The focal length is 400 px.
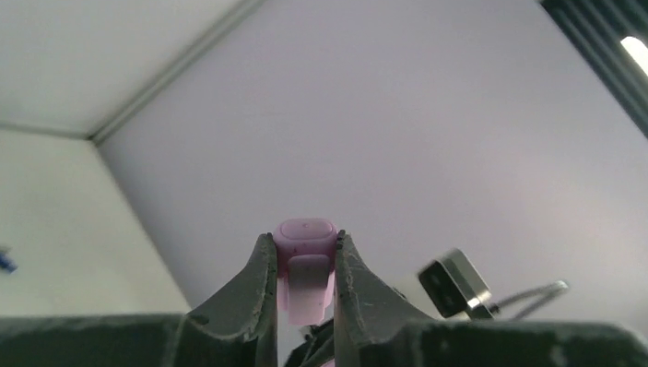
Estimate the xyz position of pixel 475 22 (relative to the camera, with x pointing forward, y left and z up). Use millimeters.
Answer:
(790, -296, 316)

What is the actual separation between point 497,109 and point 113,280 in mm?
799

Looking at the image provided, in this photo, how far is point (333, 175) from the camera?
2.784ft

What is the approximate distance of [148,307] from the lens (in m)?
0.748

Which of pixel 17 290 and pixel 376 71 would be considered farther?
pixel 376 71

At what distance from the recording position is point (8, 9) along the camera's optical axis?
1.846 ft

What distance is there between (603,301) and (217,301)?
2.886ft

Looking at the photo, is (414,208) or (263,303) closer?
(263,303)

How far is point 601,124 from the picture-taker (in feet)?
2.449

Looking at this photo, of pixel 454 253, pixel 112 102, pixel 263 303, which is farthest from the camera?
pixel 112 102

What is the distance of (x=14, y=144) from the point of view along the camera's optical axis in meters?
0.713

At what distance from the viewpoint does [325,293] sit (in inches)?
5.57

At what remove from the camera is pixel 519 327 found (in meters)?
0.034

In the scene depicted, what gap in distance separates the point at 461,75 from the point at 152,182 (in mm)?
726

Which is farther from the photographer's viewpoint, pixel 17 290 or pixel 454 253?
pixel 17 290

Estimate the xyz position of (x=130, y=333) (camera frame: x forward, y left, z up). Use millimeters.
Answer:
(33, 16, -13)

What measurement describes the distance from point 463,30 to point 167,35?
1.976ft

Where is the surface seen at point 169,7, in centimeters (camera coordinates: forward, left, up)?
(75.7, 29.8, 33.7)

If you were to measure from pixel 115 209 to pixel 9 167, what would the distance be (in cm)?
21.3

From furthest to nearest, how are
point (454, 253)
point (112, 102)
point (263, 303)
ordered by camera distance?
point (112, 102), point (454, 253), point (263, 303)

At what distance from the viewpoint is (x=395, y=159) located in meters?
0.822

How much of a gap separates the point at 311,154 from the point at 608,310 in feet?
2.123

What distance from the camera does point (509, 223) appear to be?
2.551 ft
